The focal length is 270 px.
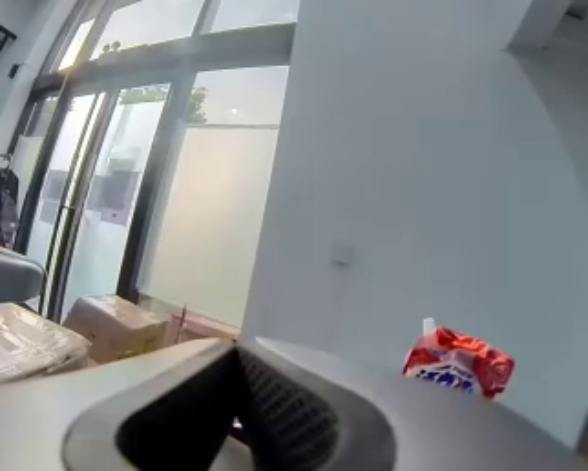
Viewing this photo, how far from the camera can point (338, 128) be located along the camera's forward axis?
1.226 m

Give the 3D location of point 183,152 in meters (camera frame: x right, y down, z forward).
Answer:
(-0.763, -0.579, 1.752)

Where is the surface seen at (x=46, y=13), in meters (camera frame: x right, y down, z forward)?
(-3.304, -3.050, 2.075)

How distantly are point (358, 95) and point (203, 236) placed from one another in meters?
1.180

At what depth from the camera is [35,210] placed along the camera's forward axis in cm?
193.2

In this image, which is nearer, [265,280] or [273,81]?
[265,280]

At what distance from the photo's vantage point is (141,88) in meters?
1.903

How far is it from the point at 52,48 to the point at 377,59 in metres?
4.078

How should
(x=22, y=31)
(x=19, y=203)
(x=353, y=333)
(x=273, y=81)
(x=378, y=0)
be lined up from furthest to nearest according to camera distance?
(x=22, y=31) → (x=19, y=203) → (x=273, y=81) → (x=378, y=0) → (x=353, y=333)

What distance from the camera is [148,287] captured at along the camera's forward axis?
1658mm

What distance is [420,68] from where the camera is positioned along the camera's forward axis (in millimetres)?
1186

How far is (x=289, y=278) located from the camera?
118.8 cm

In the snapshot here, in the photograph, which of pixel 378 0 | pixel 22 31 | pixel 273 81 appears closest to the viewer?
pixel 378 0

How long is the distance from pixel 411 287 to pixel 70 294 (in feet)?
7.753

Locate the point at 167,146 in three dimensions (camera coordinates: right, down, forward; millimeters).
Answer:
(-897, -630, 1751)

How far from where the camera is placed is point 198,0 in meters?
1.922

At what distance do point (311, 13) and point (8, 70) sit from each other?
13.327ft

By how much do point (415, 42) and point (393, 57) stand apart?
0.532 feet

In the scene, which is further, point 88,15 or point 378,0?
point 88,15

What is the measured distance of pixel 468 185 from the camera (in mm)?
1110

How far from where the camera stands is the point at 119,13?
83.89 inches

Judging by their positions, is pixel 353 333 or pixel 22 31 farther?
pixel 22 31

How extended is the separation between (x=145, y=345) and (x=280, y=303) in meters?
0.740
